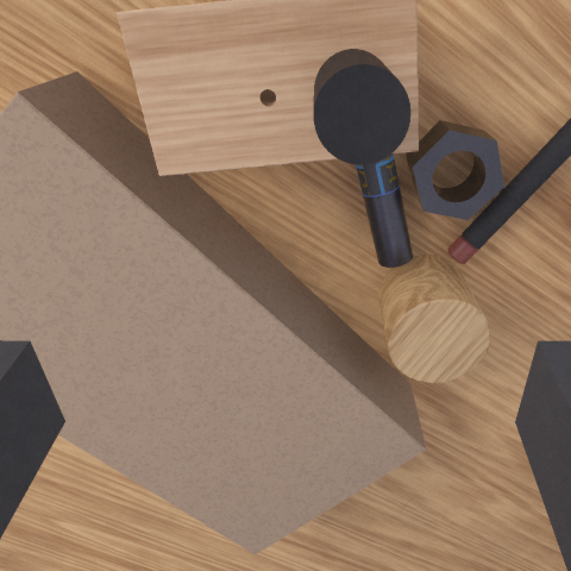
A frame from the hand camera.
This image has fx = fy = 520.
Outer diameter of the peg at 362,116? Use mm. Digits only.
26

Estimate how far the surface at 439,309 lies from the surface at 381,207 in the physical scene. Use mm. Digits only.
55

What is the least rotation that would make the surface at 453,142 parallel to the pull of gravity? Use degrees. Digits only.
90

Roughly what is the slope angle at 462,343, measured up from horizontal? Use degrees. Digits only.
0

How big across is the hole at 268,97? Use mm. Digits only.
5

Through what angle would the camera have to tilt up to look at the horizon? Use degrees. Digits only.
60

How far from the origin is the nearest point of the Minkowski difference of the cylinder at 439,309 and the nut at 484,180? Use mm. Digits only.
29

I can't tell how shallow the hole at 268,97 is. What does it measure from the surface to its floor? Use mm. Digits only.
6

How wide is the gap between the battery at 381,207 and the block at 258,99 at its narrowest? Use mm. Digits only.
6

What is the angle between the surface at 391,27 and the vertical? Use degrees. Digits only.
90

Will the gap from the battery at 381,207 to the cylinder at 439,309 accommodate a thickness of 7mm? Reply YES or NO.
NO

